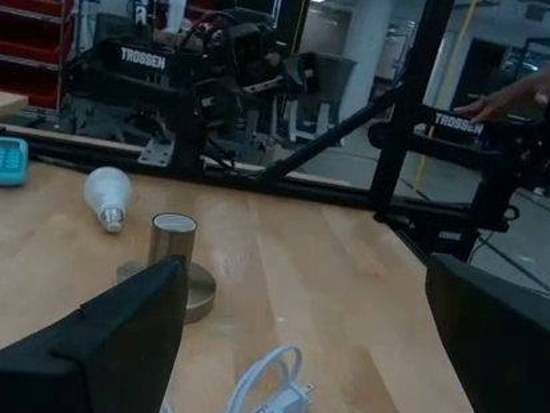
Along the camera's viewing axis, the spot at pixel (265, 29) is 61 centimeters out.
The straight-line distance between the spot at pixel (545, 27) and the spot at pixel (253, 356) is 534 centimeters.
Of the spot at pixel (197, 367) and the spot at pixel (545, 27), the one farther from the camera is the spot at pixel (545, 27).
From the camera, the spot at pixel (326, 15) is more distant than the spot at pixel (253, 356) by 413 centimeters.
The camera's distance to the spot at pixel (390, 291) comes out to 54 centimeters.
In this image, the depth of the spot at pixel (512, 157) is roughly 75 centimeters.
